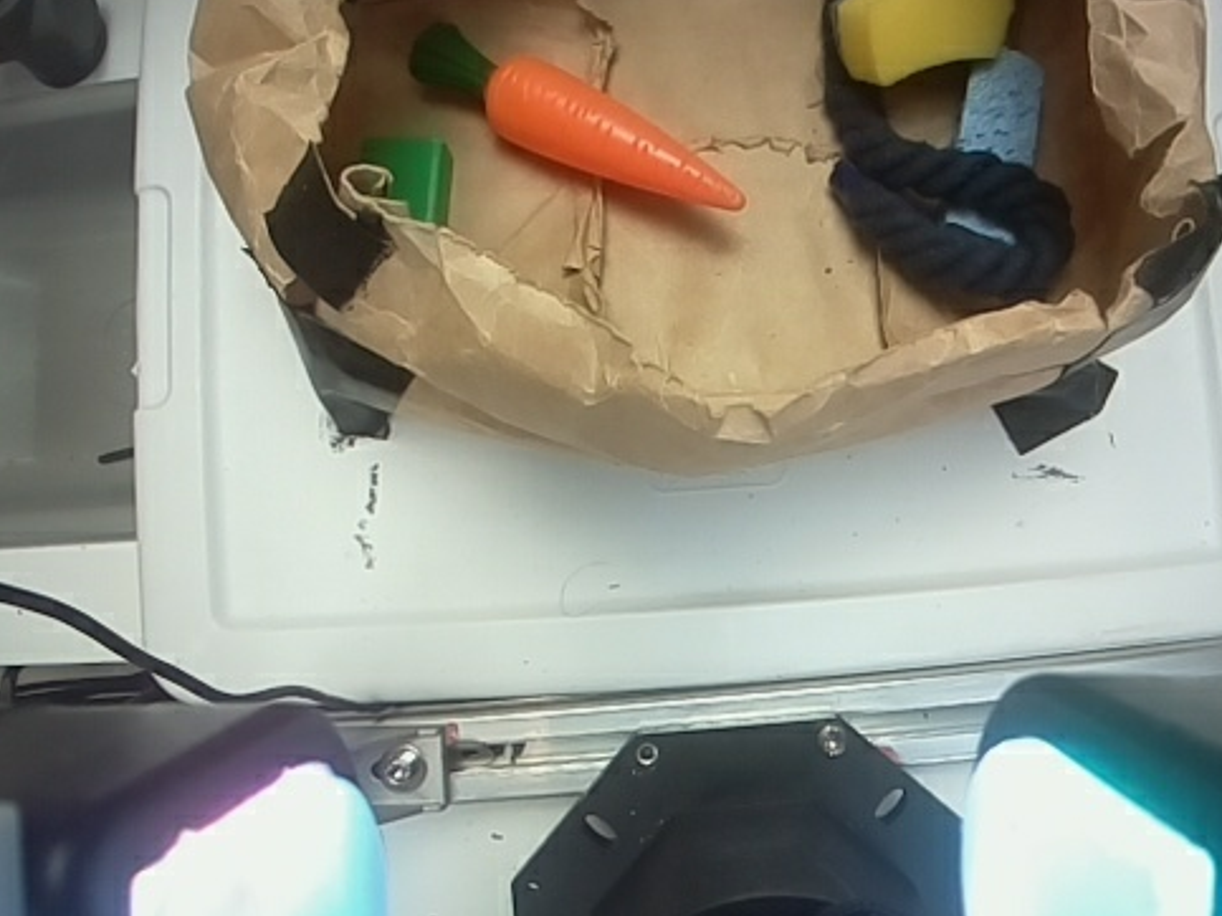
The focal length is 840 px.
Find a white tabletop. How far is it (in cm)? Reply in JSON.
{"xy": [707, 540], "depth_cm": 29.3}
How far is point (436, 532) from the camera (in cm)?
29.6
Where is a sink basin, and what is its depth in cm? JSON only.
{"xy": [1, 350], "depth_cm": 32.8}
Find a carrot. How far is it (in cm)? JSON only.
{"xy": [603, 125], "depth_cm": 27.5}
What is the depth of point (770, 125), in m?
0.30
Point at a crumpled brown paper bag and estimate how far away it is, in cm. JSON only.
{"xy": [628, 385], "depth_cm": 17.1}
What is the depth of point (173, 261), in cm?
30.7
